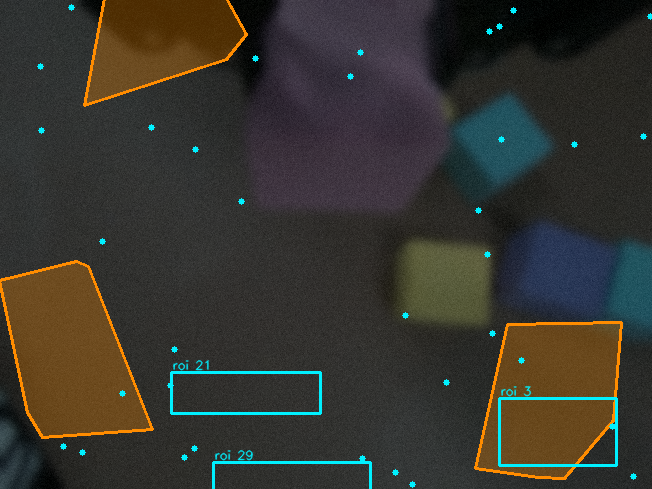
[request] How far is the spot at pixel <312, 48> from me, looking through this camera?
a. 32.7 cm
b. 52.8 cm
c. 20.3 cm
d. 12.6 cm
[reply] d
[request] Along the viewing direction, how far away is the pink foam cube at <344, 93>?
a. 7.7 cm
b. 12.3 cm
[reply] b
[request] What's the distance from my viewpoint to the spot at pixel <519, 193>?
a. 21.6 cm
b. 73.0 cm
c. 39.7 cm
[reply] c
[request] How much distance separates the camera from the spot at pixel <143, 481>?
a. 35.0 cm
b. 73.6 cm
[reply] a
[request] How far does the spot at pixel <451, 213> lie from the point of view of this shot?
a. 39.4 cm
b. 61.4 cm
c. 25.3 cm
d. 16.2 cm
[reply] a
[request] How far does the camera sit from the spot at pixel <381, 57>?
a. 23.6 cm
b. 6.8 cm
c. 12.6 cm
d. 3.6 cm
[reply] c
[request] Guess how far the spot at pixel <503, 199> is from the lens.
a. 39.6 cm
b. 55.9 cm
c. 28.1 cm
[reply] a
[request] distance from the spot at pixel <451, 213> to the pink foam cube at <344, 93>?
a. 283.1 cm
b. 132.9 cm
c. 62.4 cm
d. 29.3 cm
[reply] d
